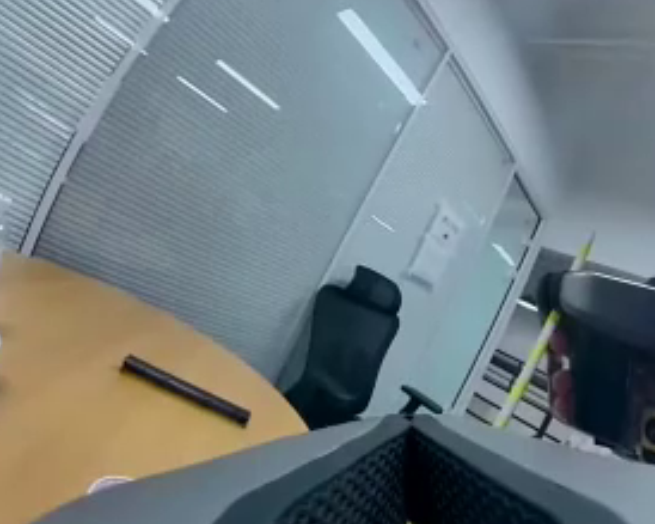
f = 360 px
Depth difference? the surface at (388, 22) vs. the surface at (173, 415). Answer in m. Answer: About 0.79 m.
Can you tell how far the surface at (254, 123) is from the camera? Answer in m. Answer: About 1.28 m.
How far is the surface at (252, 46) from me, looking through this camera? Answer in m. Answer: About 1.17 m.
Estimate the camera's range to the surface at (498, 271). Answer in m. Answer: About 2.74 m.
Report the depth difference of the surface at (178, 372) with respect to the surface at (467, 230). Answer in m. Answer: About -1.47 m.
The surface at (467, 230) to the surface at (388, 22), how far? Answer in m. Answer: About 1.40 m.
